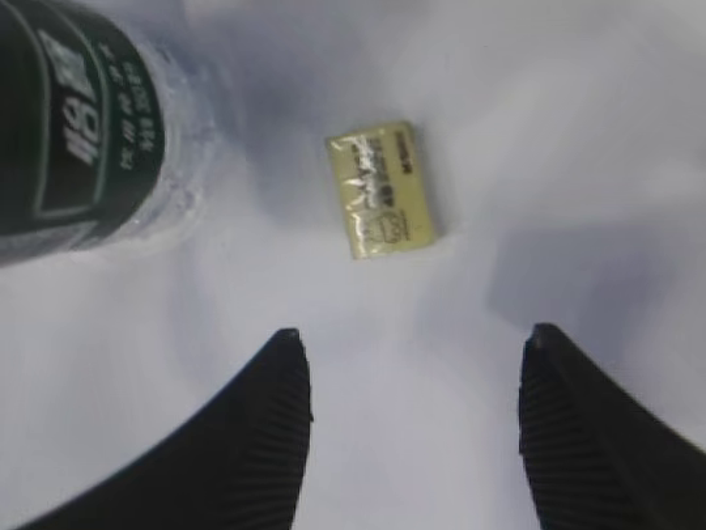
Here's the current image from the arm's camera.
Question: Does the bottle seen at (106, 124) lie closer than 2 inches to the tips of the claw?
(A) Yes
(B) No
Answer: (B) No

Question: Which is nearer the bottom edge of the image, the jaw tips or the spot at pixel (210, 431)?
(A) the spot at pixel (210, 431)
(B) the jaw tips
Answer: (A) the spot at pixel (210, 431)

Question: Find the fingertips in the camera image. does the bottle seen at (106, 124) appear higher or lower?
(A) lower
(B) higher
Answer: (B) higher

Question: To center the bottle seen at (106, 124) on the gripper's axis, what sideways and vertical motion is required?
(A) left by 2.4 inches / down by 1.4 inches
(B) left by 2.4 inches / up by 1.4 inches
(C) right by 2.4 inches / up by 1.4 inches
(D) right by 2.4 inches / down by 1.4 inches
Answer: (B) left by 2.4 inches / up by 1.4 inches

